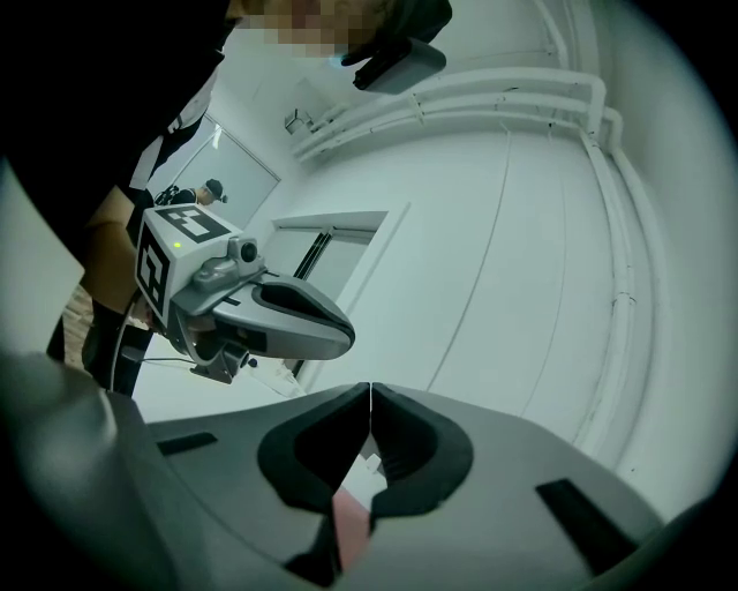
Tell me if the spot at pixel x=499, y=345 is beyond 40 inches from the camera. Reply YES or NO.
NO
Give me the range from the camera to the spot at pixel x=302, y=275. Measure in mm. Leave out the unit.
1497
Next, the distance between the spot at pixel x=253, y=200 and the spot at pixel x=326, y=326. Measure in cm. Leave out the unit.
286.7
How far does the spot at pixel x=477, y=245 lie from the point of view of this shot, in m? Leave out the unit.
0.642
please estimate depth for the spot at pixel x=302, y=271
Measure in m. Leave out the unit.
1.513
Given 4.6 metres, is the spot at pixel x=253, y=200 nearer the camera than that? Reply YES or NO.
YES
